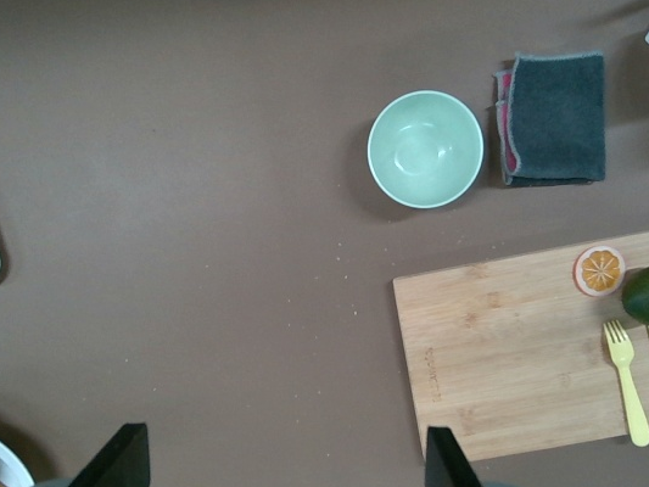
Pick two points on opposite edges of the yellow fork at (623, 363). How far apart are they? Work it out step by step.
True span ≈ 15.8 cm
Edges: (613, 320), (644, 445)
Span in pixels = sqrt((644 - 613)^2 + (445 - 320)^2) = 129 px
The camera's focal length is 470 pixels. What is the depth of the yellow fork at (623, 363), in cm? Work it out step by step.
Depth = focal length * true span / span in pixels = 470 * 15.8 / 129 = 57.6 cm
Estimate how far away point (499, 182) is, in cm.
54.4
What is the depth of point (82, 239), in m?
0.568
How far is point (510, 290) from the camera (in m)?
0.543
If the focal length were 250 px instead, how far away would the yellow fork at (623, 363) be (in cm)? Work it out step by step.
Depth = focal length * true span / span in pixels = 250 * 15.8 / 129 = 30.6 cm
